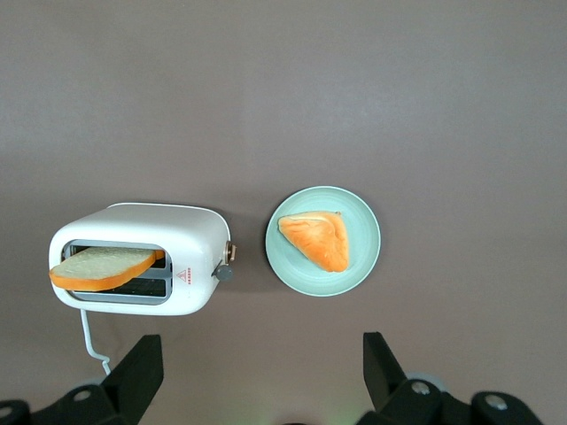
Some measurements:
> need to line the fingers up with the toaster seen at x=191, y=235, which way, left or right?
left
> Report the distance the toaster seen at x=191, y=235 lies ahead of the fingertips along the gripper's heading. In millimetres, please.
~311 millimetres
